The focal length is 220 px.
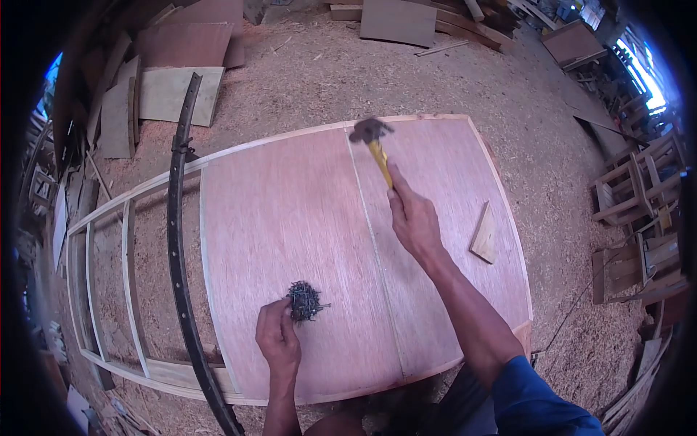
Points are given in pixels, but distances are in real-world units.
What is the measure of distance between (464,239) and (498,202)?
17.9 centimetres

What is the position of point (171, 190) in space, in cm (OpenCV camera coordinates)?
(-47.3, -8.4, 42.2)

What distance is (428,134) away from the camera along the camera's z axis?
0.587 metres

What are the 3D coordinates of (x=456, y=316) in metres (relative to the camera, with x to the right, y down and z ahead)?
(0.168, 0.155, 0.321)

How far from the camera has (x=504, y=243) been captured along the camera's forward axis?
523 mm

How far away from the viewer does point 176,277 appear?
0.392 meters

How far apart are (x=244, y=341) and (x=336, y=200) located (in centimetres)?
40.7

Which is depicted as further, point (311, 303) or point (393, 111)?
point (393, 111)

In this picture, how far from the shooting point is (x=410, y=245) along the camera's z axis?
36.1cm

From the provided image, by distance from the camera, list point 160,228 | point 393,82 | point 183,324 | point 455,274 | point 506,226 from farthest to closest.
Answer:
1. point 393,82
2. point 160,228
3. point 506,226
4. point 183,324
5. point 455,274

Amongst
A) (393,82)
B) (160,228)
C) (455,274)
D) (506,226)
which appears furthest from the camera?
(393,82)

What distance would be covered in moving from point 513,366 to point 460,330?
122 millimetres

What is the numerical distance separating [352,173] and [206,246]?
16.35 inches

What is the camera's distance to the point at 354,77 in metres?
0.800

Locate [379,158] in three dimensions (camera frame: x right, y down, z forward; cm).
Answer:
(4.3, -11.9, 39.5)

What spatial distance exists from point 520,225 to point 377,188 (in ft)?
2.157

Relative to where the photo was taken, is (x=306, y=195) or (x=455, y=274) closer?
(x=455, y=274)

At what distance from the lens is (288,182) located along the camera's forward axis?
526 millimetres

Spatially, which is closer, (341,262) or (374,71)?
(341,262)

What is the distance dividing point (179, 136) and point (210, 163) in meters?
0.142

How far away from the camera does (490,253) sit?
495 millimetres

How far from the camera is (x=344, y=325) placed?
0.454 metres

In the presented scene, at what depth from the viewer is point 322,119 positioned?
0.749 metres
